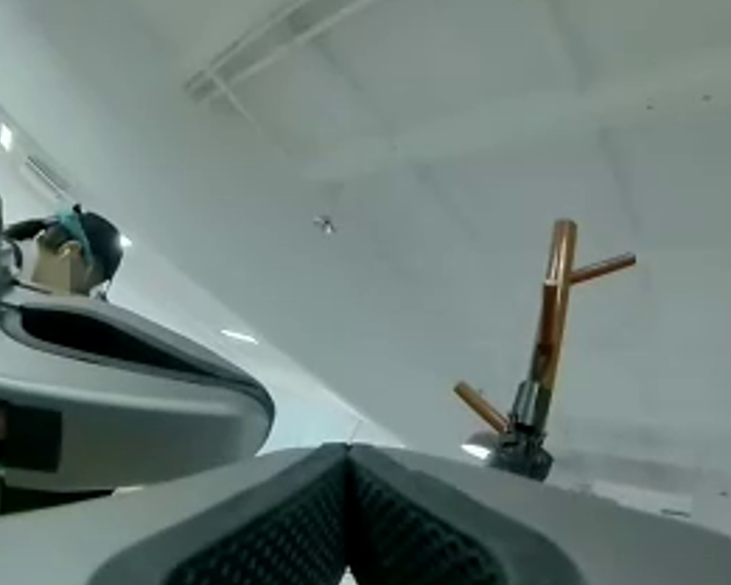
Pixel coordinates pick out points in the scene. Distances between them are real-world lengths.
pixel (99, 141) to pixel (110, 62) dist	68 centimeters
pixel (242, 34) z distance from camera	247 centimeters
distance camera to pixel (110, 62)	288 centimeters
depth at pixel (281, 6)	216 centimeters
